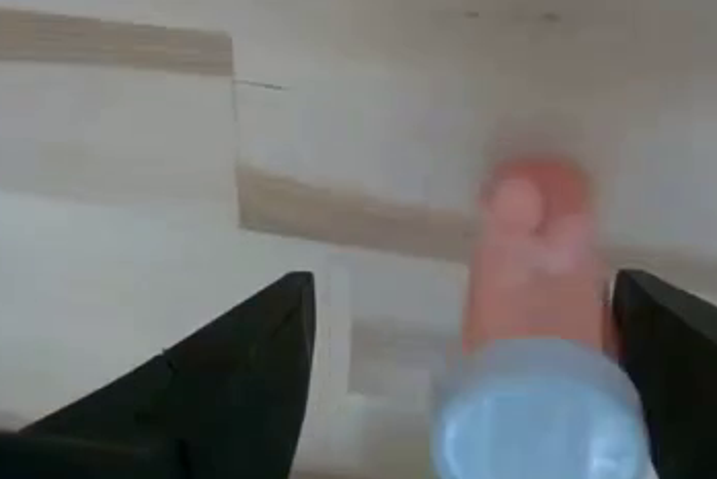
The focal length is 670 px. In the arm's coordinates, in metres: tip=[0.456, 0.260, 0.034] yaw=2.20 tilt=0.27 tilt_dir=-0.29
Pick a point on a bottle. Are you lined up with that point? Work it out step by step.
Bottle: at (539, 276)
Going straight down, the gripper lands at: (467, 300)
Error right in the image ≈ 0.010 m
Error up in the image ≈ 0.007 m
Image right, in the arm's axes = (cos(yaw), sin(yaw)) = (cos(2.20), sin(2.20)) = (-0.589, 0.808)
Image up, in the arm's axes = (-sin(yaw), cos(yaw)) = (-0.808, -0.589)
Move = error right × image right + error up × image up = 0.010 × (-0.589, 0.808) + 0.007 × (-0.808, -0.589) = (-0.012, 0.004) m
New position = tip + move = (0.456, 0.260) + (-0.012, 0.004) = (0.444, 0.264) m
Distance to move = √((-0.012)² + 0.004²) = 0.013 m
Lined up (within 0.02 m)? 0.013 < 0.02, so yes
